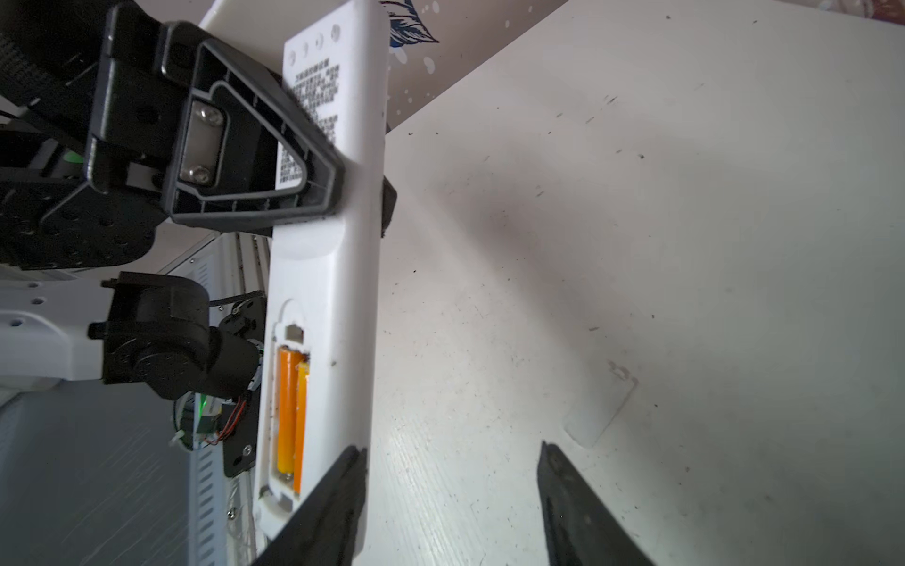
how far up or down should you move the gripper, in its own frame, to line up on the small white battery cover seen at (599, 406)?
down 4.2 in

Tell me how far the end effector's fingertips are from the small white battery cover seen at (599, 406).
7.7 in

